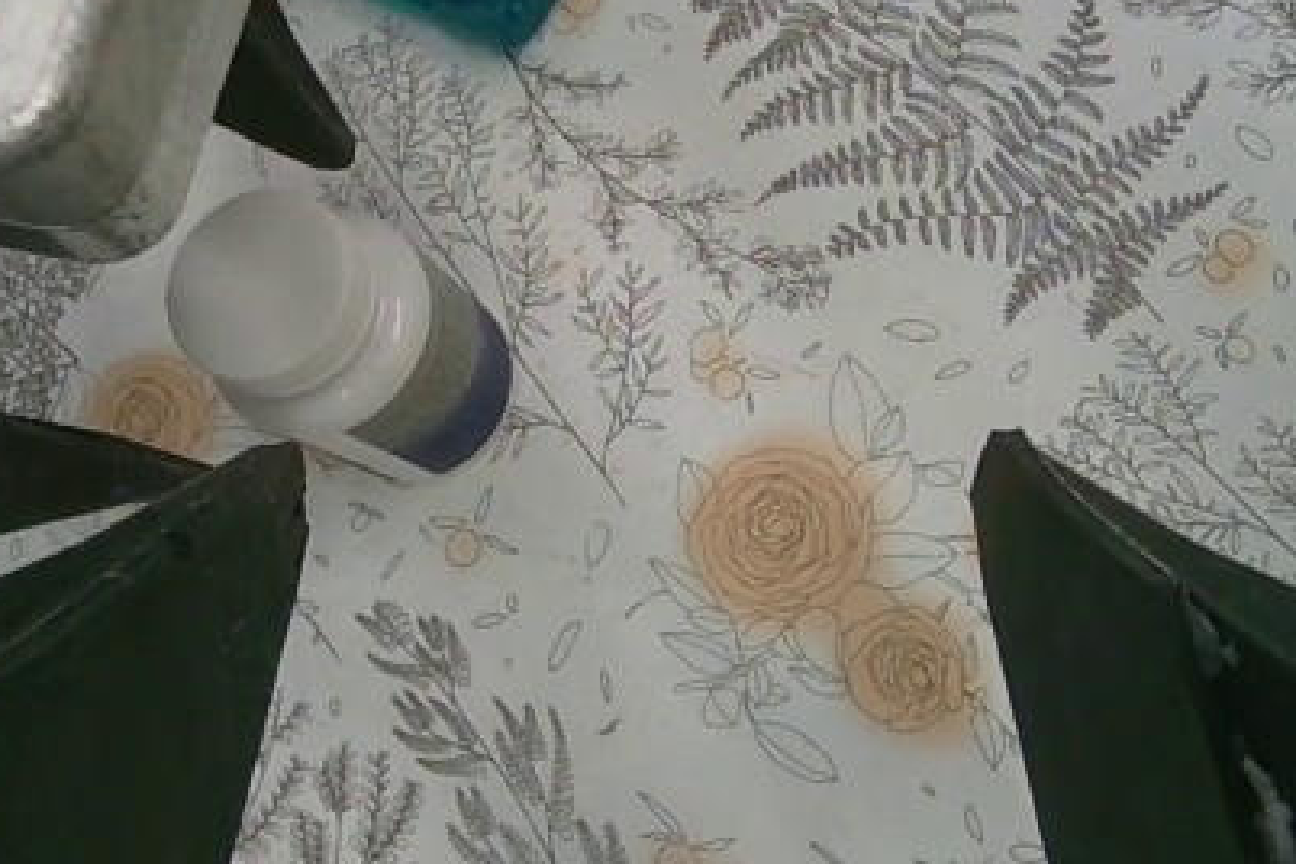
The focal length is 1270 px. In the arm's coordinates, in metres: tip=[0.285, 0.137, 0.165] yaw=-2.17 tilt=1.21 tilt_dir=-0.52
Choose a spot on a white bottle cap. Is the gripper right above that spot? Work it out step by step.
White bottle cap: at (275, 294)
Where the gripper would land: (775, 603)
Offset right in the picture ≈ -0.085 m
Offset up in the picture ≈ 0.050 m
Picture right, in the arm's axes = (cos(yaw), sin(yaw)) = (cos(-2.17), sin(-2.17)) = (-0.564, -0.826)
Picture up, in the arm's axes = (-sin(yaw), cos(yaw)) = (0.826, -0.564)
Move = offset right × picture right + offset up × picture up = -0.085 × (-0.564, -0.826) + 0.050 × (0.826, -0.564) = (0.089, 0.042) m
New position = tip + move = (0.285, 0.137) + (0.089, 0.042) = (0.374, 0.179) m
Length of the move = √(0.089² + 0.042²) = 0.098 m
Lined up (within 0.02 m)? 0.098 ≥ 0.02, so no
